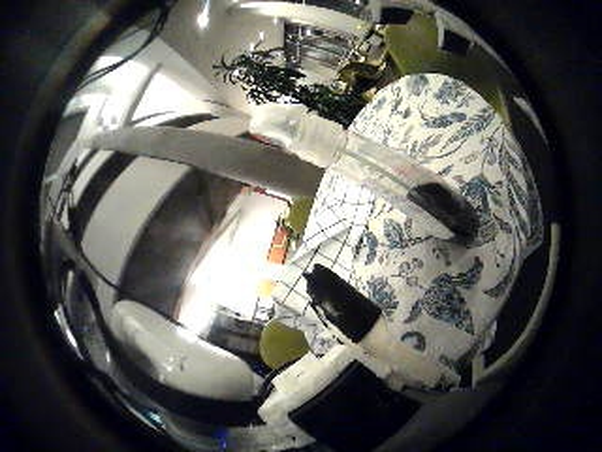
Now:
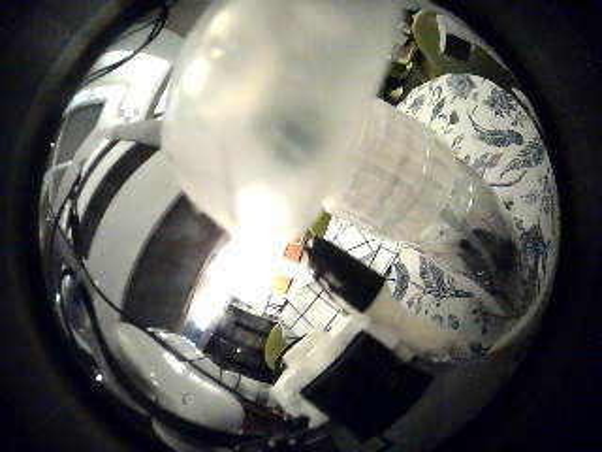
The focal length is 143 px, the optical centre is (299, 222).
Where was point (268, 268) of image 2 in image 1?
[252, 272]
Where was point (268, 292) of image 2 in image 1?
[255, 296]
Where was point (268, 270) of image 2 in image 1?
[252, 273]
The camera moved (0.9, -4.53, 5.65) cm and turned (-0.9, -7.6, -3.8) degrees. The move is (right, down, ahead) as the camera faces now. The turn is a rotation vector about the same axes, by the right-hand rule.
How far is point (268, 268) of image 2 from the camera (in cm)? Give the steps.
In image 1: (252, 272)
Lens distortion: small
With the camera's turn undone = (252, 272) rotated by (0.9, 7.6, 3.8) degrees = (269, 265)
Disparity in y = 265 - 268 = -3 px, too small to triangulate
Depth by eye ~ 409.3 cm
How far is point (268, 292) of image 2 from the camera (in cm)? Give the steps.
In image 1: (255, 296)
Lens distortion: too large to triangulate
Depth by eye ~ 398.5 cm
